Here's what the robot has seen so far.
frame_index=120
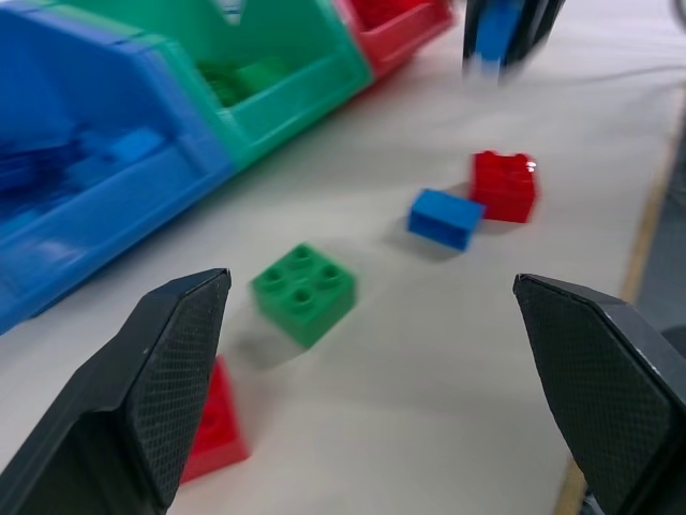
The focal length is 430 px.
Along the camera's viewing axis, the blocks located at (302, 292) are 6.8 inches out.
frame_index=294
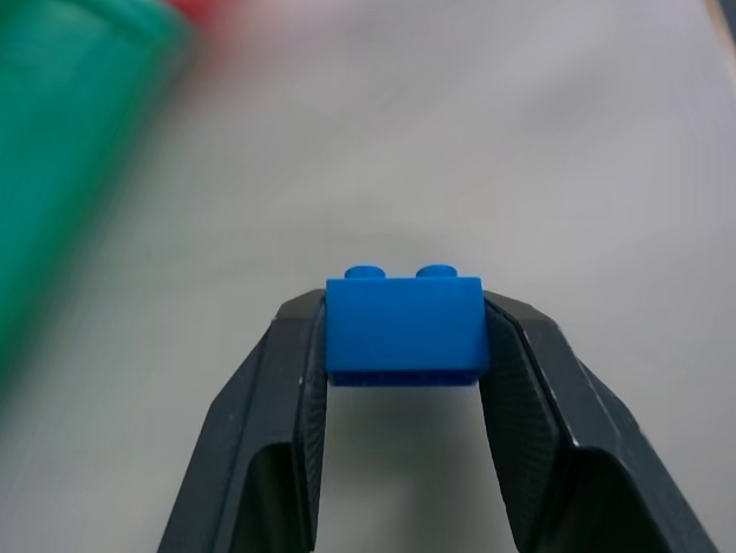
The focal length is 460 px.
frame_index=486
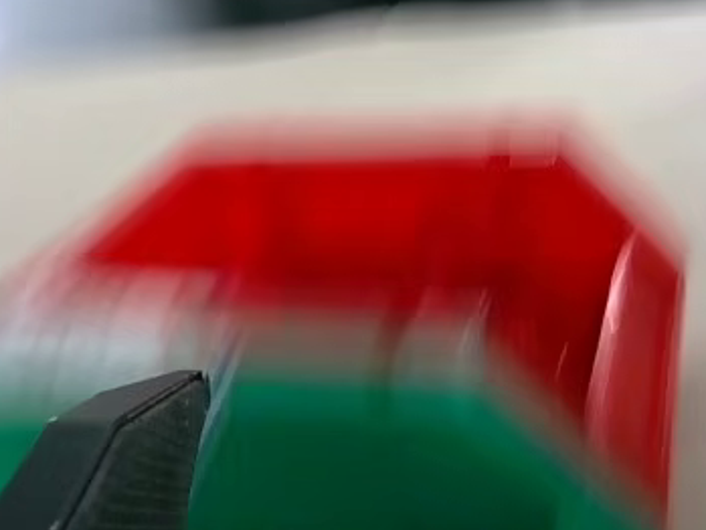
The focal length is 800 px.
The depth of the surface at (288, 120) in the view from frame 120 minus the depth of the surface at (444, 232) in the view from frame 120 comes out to 1.4 inches.
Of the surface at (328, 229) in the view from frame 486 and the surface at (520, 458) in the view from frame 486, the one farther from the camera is the surface at (328, 229) in the view from frame 486.
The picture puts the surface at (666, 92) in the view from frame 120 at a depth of 11.3 inches.
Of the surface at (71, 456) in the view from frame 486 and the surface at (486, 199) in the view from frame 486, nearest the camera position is the surface at (71, 456) in the view from frame 486.
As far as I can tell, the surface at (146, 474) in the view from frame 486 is 3.2 inches from the camera.
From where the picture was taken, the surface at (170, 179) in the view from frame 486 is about 12.3 inches away.
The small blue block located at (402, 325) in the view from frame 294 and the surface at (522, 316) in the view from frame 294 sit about 0.8 inches from each other.
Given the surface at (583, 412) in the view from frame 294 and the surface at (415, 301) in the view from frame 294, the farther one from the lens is the surface at (415, 301) in the view from frame 294.
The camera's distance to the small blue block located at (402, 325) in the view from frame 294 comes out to 3.3 inches.
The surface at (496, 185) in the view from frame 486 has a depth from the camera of 10.6 inches.
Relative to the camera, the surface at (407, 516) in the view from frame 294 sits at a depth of 3.0 inches.
